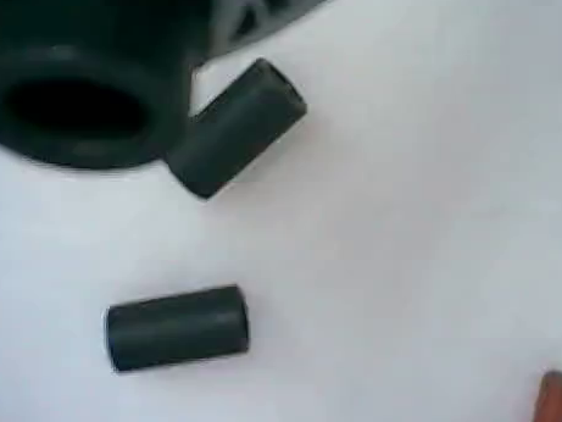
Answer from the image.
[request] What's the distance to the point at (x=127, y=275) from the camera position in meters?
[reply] 0.317 meters
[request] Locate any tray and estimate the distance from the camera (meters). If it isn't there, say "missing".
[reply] missing
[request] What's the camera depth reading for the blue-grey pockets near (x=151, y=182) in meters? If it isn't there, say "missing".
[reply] missing
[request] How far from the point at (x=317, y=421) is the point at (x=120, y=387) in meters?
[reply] 0.105 meters
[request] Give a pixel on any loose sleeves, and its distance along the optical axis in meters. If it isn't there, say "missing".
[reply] (x=177, y=326), 0.278 meters
